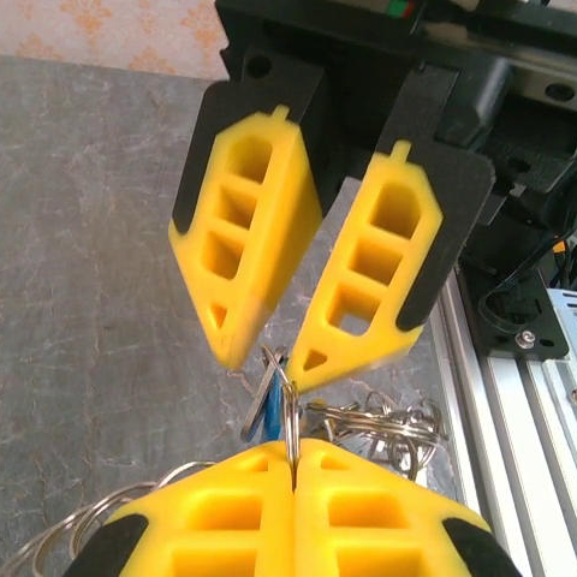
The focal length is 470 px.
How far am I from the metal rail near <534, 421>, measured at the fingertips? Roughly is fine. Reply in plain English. Something like 28 cm.
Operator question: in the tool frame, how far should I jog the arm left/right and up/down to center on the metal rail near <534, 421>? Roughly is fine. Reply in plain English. Move the gripper 16 cm right and 15 cm down.
